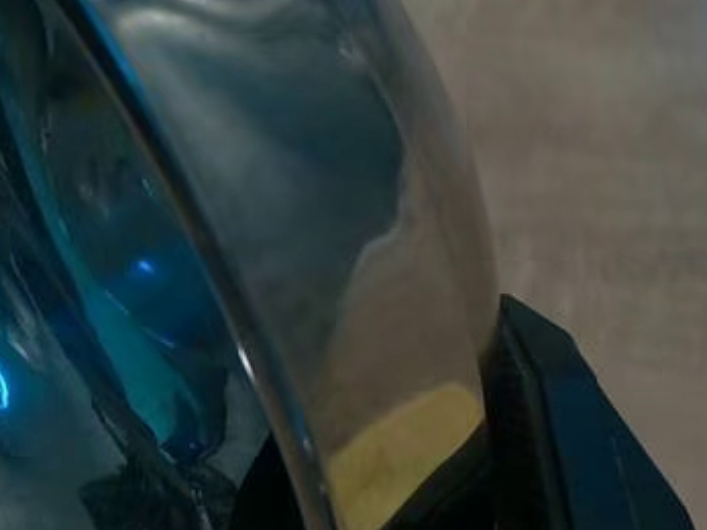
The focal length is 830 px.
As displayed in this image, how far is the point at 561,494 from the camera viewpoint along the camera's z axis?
0.070 meters

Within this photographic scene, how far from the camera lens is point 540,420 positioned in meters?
0.075

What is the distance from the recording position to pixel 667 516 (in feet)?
0.229

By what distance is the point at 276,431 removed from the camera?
0.061m

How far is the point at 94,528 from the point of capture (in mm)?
165

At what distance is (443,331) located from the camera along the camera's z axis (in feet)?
0.236

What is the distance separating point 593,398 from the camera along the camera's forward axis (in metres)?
0.078

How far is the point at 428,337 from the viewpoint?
71mm

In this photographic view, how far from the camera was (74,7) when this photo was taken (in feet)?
0.186
